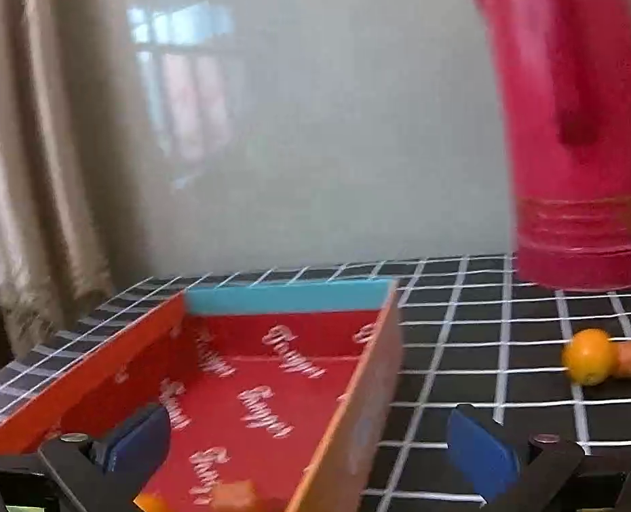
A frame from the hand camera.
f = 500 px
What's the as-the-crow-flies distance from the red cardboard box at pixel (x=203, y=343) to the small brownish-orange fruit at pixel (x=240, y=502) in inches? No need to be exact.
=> 8 inches
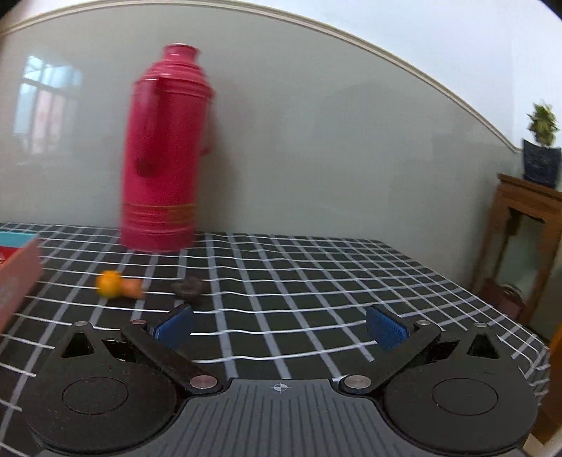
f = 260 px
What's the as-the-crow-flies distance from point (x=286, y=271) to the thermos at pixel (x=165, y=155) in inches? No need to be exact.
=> 11 inches
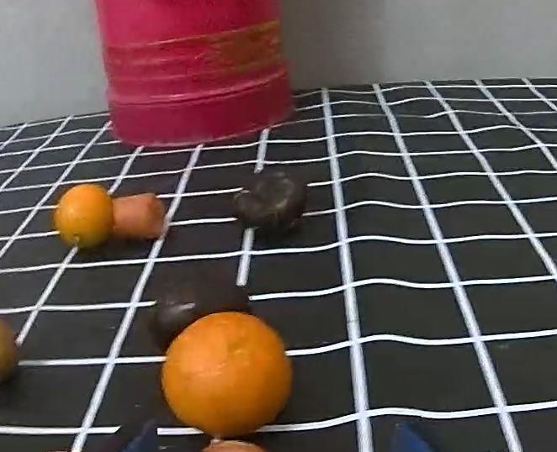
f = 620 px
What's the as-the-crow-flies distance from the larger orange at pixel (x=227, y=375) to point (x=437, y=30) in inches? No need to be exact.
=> 19 inches
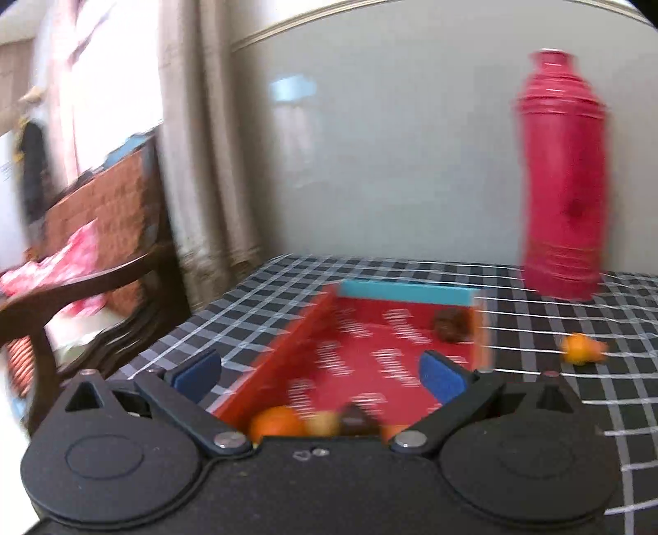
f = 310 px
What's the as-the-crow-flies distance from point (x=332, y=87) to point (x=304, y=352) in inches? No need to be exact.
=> 20 inches
